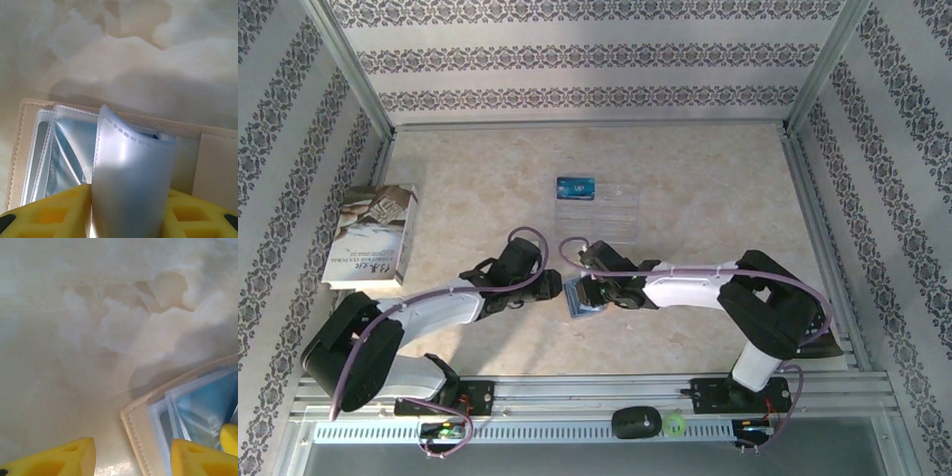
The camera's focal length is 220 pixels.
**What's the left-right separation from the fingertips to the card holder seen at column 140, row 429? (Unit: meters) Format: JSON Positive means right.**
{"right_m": 0.004}

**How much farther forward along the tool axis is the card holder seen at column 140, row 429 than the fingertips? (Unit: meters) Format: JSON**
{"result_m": 0.031}

